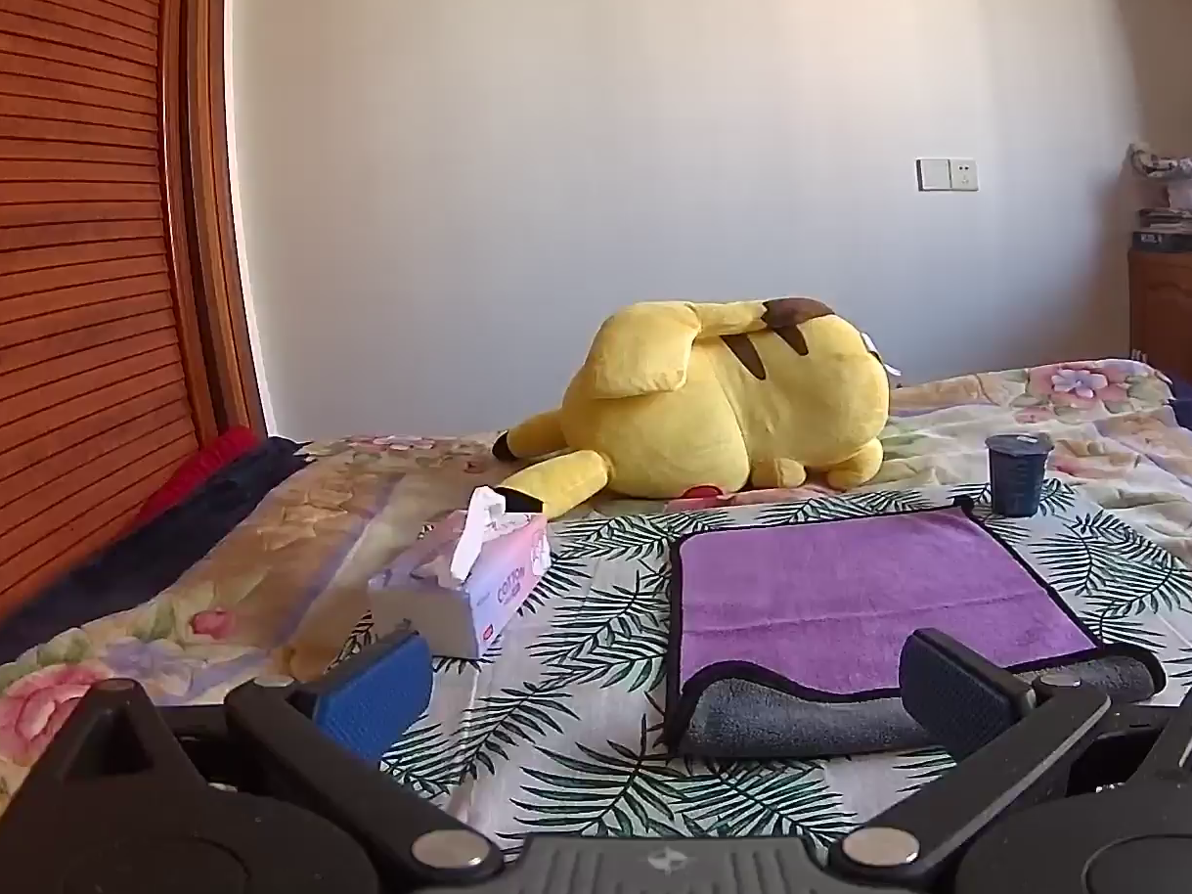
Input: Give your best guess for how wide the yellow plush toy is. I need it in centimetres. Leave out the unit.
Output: 21.1
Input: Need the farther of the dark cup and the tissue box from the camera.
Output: dark cup
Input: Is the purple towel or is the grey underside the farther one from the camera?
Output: purple towel
